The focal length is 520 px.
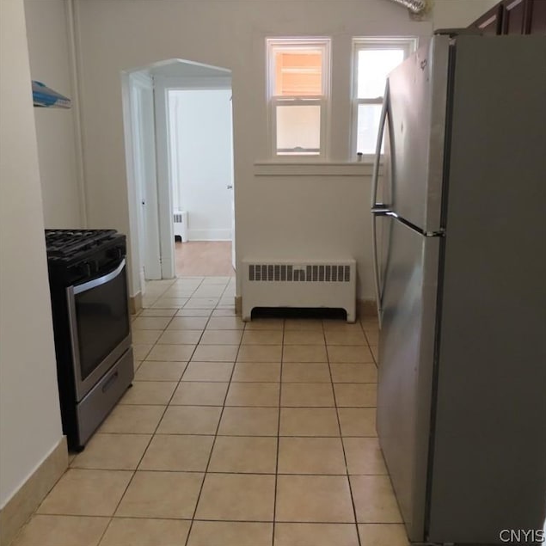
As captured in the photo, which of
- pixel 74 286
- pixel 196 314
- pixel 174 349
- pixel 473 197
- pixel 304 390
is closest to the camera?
pixel 473 197

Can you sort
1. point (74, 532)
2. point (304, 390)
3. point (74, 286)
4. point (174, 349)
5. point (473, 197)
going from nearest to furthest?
1. point (473, 197)
2. point (74, 532)
3. point (74, 286)
4. point (304, 390)
5. point (174, 349)

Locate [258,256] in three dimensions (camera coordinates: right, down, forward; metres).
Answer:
(-0.13, -0.14, 4.51)

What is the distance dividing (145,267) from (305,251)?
221cm

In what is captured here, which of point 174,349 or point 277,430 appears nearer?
point 277,430

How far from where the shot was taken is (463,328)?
1640 millimetres

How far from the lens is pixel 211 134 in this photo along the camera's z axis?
335 inches

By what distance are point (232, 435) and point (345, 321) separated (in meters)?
2.05

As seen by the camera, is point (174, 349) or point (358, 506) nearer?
point (358, 506)

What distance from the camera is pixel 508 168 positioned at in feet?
5.05

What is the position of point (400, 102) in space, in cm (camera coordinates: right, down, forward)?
(47, -63, 190)

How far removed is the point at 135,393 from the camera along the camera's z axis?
3.08m

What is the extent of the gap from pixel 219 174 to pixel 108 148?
4.28 meters

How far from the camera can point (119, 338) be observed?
2.93 meters

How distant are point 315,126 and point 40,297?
297cm

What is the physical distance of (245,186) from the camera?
14.5 ft

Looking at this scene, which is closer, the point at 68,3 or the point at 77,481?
the point at 77,481

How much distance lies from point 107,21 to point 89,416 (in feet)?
10.5

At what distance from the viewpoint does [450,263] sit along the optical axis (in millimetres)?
1606

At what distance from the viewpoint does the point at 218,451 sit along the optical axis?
2452 mm

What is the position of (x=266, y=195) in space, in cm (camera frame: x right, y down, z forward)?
(-5, -66, 442)

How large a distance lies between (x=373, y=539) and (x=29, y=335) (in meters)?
1.50

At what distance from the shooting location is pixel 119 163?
441cm
